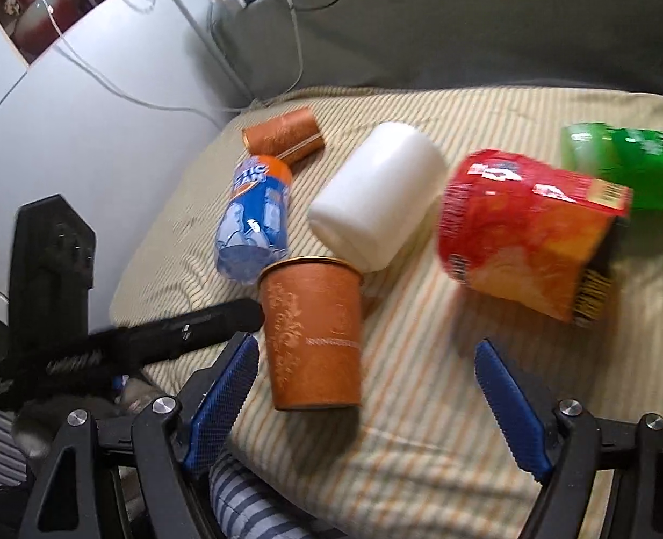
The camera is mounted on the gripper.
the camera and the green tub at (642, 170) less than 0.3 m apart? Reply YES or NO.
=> YES
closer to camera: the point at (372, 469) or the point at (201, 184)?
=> The point at (372, 469)
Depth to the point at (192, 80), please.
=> 0.556 m
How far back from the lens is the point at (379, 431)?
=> 0.187 m
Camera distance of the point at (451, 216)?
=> 0.158 m
